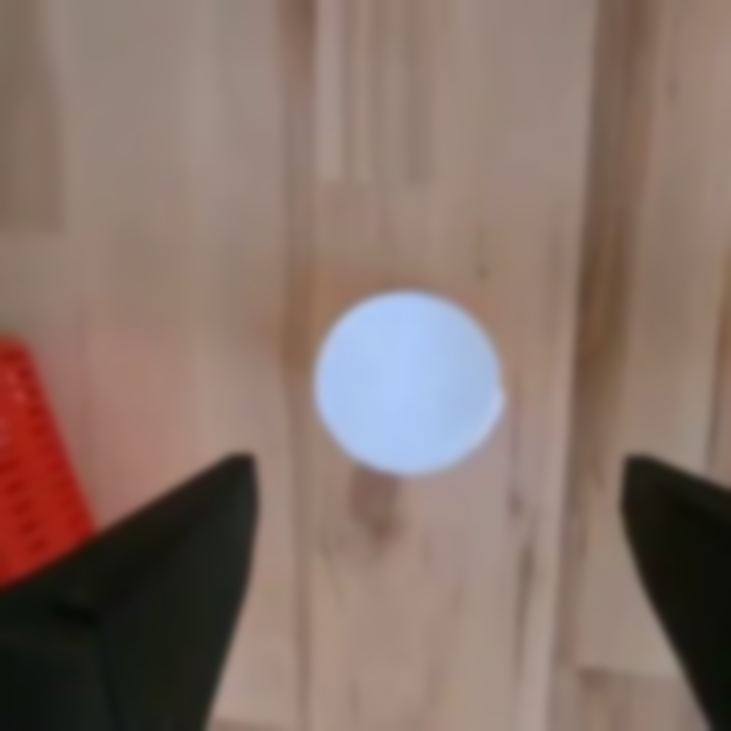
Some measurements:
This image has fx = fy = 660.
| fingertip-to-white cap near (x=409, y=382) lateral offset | 0.5 cm left. |
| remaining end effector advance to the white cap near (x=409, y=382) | 5.3 cm. |
